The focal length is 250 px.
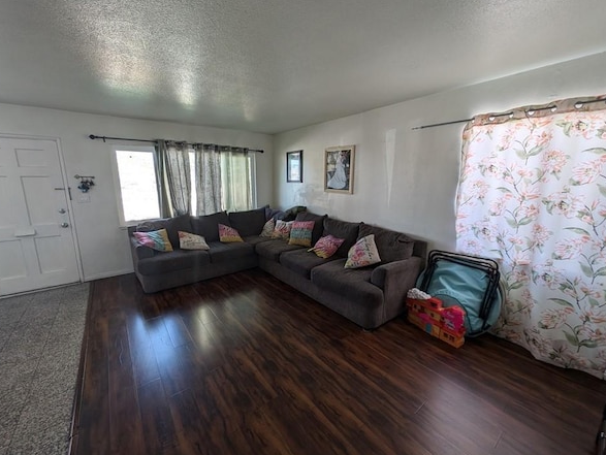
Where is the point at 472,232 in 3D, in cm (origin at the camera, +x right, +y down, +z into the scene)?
(164, 5, 247)

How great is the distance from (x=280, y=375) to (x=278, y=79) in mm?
2463

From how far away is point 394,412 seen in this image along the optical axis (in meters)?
1.62

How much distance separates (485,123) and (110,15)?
9.33 ft

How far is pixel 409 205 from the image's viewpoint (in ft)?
9.82

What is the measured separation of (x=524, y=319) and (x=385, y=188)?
1853 millimetres

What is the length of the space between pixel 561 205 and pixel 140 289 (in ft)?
14.7

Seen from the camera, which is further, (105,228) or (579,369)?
(105,228)

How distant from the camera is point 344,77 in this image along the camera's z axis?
7.19 feet

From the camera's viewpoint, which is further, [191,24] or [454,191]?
[454,191]

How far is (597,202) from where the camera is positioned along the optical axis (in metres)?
1.81

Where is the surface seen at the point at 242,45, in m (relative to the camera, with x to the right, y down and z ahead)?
(-0.40, -1.20, 1.63)

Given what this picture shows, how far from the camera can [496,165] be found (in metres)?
2.25

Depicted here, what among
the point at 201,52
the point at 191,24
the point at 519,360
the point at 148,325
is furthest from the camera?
the point at 148,325

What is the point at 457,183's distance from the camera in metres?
2.54

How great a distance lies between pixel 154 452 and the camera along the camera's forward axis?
1.36 meters

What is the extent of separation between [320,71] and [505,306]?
104 inches

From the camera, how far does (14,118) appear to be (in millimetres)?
2896

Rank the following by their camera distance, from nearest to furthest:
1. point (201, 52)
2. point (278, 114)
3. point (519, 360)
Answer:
1. point (201, 52)
2. point (519, 360)
3. point (278, 114)

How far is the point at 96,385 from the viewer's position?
1.80 metres

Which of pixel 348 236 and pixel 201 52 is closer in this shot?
pixel 201 52

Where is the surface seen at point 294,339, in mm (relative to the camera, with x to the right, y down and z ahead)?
(-80, 1038, 2329)

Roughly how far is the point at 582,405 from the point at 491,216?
4.67 ft
